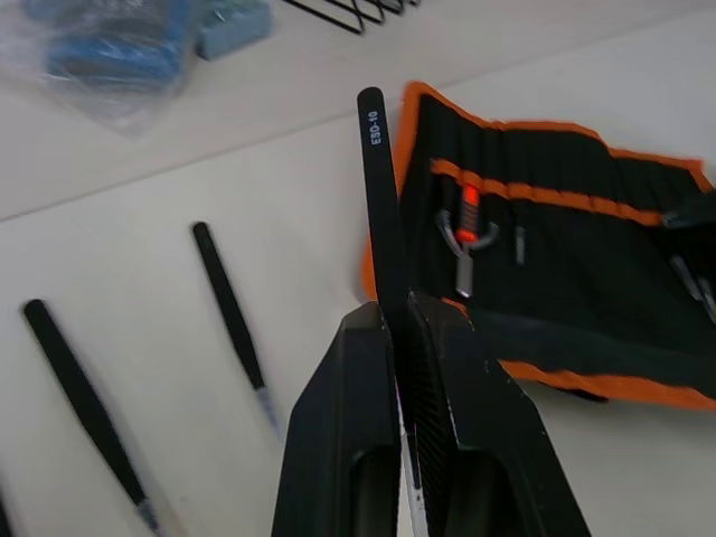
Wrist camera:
[request] Please tell me the depth of the point at (53, 378) as seen from the camera.
[reply] 17.7 centimeters
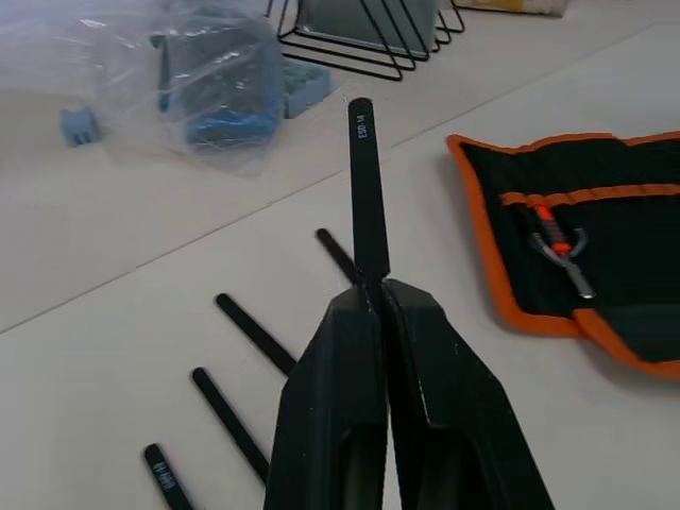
[request] Please tell me the depth of the point at (549, 340) as seen from the camera.
[reply] 20.8 centimeters
